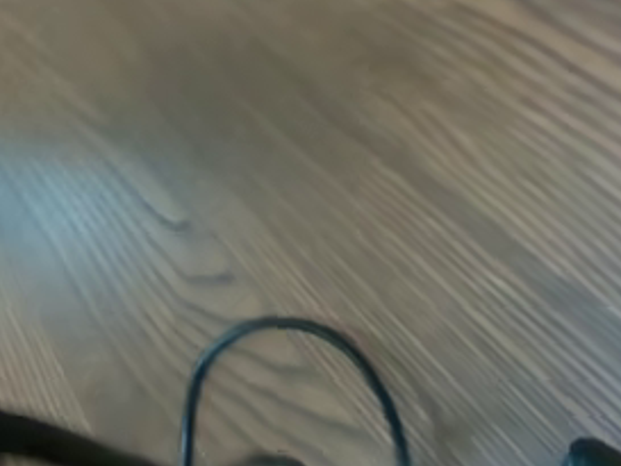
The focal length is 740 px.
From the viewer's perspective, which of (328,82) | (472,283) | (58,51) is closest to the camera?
(472,283)

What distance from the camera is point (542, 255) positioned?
26.2cm

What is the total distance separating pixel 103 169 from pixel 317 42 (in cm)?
15.2

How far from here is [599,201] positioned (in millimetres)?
255

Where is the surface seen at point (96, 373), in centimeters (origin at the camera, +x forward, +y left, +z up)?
(38.6, 11.5, -7.6)

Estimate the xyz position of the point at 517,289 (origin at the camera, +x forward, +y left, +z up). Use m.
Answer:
(0.265, -0.069, -0.019)

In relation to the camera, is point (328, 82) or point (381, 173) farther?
point (328, 82)

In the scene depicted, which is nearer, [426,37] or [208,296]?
[426,37]

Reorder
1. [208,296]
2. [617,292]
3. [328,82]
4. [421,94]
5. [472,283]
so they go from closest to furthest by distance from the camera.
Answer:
[617,292]
[472,283]
[421,94]
[328,82]
[208,296]

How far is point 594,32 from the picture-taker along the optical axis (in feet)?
0.87

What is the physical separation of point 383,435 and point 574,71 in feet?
0.48

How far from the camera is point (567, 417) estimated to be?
9.85 inches

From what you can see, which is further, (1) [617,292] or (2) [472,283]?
(2) [472,283]

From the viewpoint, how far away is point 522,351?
10.30 inches

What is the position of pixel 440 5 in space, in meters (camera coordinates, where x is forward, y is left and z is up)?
(0.300, -0.050, 0.090)

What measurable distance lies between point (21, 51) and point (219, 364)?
28.8cm

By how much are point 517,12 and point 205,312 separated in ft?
0.60

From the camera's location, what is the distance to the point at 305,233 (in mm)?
320

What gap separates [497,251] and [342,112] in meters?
0.09

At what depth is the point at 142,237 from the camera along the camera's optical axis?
0.38 meters

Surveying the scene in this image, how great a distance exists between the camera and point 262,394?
320mm

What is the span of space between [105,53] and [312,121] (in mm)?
169

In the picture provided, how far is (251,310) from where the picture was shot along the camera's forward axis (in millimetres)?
332
